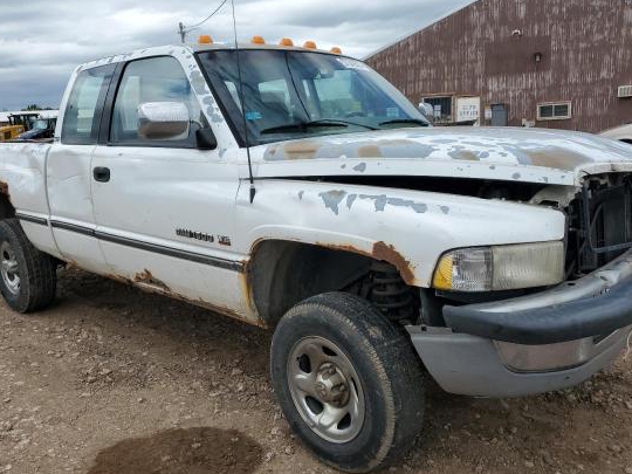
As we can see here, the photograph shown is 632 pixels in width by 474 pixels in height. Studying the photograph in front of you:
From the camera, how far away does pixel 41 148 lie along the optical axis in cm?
461

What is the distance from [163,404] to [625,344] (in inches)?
95.6

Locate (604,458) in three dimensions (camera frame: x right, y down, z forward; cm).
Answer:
(134, 103, 300)

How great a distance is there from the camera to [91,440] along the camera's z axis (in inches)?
129

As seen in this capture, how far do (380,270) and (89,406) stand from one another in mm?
1984

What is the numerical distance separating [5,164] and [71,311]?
1.31 metres

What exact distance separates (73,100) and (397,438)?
130 inches

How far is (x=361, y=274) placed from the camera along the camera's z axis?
3.08m

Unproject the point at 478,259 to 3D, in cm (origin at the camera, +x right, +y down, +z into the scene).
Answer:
(59, 8, 234)

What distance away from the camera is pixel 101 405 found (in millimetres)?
3667

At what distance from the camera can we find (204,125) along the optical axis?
3.36m

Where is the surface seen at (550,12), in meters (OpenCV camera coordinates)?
(8.58, -8.22, 23.72)

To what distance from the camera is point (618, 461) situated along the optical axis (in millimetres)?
2966

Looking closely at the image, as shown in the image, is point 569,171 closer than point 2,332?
Yes

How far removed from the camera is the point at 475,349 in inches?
94.2

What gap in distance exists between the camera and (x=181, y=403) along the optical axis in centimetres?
367

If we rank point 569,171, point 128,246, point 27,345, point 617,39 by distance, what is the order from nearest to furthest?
point 569,171, point 128,246, point 27,345, point 617,39

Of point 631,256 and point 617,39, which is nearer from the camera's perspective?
point 631,256

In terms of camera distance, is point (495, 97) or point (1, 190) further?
point (495, 97)

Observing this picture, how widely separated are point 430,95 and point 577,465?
2459 centimetres

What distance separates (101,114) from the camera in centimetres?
413

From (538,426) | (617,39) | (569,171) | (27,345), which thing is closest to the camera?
(569,171)

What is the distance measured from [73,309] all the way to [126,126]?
7.03 ft
